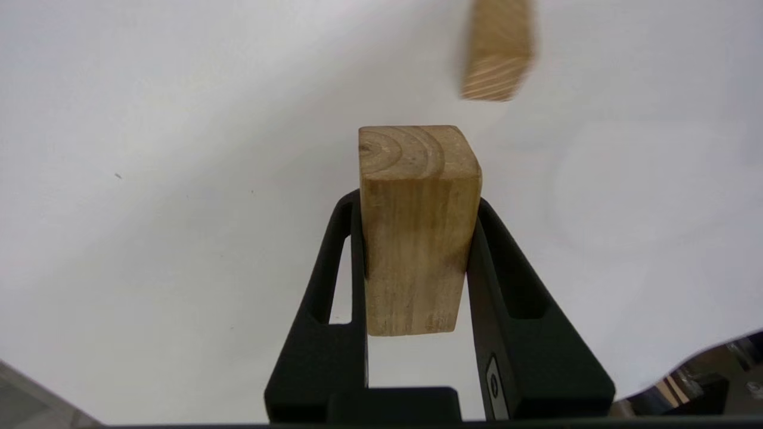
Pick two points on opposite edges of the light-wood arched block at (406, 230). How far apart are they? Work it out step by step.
Real span: about 2.9 cm
Edges: (362, 232), (474, 229)
Span in the image = sqrt((474 - 362)^2 + (232 - 229)^2) = 112 px
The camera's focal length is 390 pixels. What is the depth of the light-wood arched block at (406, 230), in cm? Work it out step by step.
Depth = focal length * real span / span in the image = 390 * 2.9 / 112 = 10.1 cm
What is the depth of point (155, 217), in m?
0.223
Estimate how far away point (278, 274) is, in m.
0.243
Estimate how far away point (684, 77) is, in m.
0.187
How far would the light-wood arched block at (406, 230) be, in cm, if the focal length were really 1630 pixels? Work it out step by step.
Depth = focal length * real span / span in the image = 1630 * 2.9 / 112 = 42.2 cm
